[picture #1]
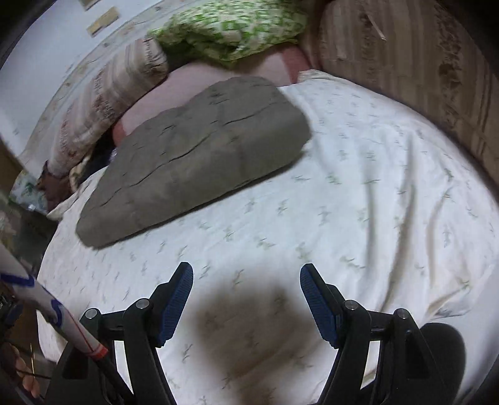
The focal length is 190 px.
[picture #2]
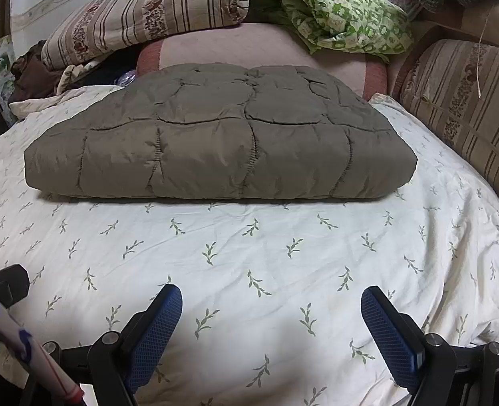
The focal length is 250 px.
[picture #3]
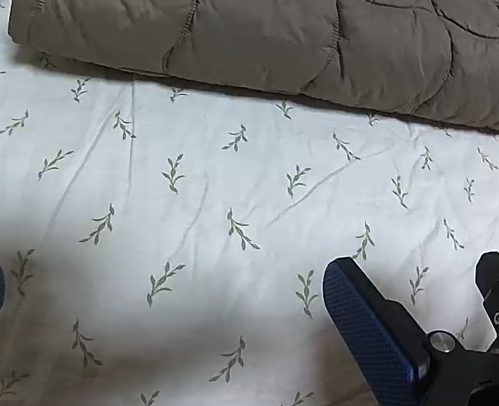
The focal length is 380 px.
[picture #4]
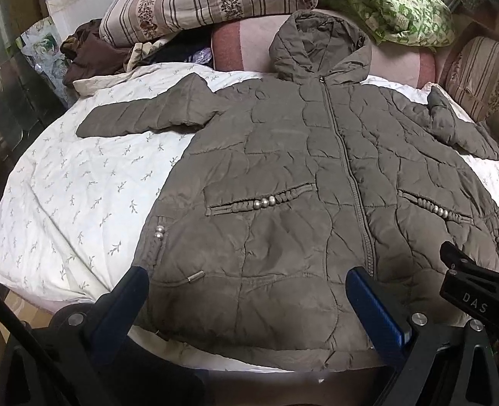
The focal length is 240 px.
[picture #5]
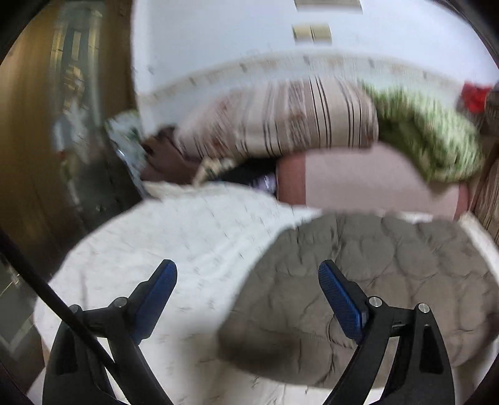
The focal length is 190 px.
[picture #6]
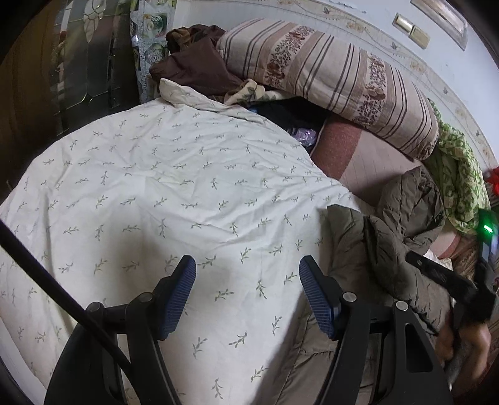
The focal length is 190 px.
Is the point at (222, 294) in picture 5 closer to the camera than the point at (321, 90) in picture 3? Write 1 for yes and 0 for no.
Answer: 0
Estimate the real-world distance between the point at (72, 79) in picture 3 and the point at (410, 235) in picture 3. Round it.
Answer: approx. 11 inches
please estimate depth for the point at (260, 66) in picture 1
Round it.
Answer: approx. 20 inches
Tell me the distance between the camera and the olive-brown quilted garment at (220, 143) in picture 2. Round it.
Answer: approx. 9 inches
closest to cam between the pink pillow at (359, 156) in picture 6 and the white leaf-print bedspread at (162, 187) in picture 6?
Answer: the white leaf-print bedspread
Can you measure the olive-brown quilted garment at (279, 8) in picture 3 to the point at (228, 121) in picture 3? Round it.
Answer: approx. 3 inches
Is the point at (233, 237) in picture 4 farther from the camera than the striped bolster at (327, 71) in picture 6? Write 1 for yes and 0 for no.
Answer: 0
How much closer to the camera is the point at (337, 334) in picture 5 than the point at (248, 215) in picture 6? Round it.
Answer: 6 inches
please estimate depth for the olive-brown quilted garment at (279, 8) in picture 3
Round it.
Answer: approx. 9 inches
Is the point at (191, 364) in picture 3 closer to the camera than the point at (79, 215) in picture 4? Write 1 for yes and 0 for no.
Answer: 1
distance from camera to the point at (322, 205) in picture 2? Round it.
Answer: approx. 11 inches
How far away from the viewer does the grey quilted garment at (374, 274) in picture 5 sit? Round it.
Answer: approx. 8 inches
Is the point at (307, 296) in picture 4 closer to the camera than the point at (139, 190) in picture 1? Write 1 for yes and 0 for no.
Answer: 1
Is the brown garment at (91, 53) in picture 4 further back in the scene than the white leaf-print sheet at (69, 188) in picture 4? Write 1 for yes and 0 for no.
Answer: 1
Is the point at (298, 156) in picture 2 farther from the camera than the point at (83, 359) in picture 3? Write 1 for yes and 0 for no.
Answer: 1
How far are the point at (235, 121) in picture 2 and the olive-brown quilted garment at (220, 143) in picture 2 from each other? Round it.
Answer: approx. 1 inch
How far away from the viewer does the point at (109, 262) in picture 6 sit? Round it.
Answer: approx. 7 inches
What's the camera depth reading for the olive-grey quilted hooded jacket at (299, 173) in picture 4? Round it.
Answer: approx. 12 inches
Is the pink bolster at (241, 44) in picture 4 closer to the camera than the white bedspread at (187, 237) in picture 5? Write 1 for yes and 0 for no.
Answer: 0
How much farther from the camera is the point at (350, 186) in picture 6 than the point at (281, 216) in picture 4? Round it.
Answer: 10 inches
